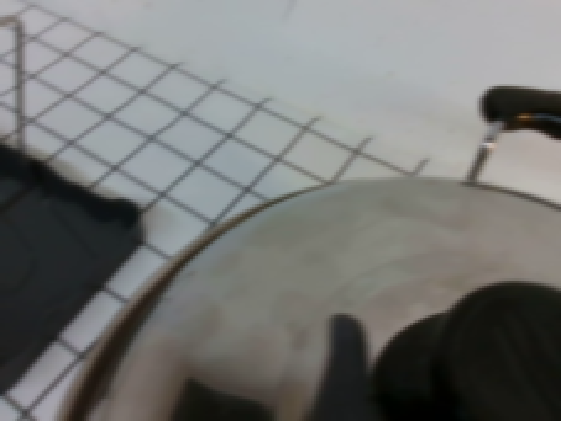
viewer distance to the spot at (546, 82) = 12 in.
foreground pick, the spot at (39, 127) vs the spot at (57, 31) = The spot at (39, 127).
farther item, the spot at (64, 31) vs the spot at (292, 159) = The spot at (64, 31).
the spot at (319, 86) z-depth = 16 in.
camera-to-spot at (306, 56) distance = 16 in.
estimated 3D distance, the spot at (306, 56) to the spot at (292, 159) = 3 in.
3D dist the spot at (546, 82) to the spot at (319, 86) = 6 in.
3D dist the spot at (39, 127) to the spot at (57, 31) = 5 in.
